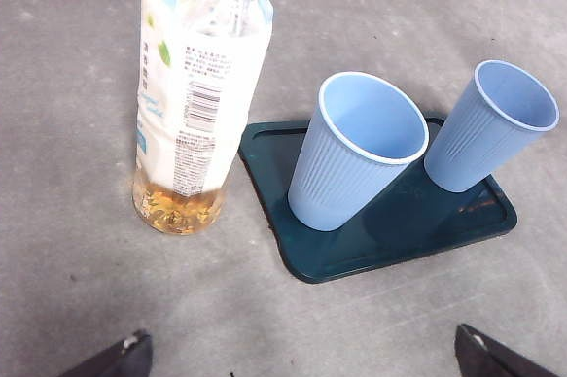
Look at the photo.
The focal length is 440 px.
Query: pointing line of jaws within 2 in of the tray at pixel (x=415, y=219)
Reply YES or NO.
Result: NO.
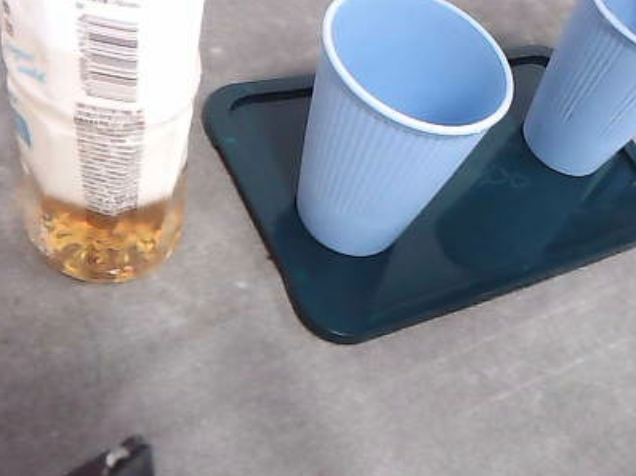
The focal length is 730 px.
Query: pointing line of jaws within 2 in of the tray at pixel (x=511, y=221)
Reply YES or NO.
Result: NO.
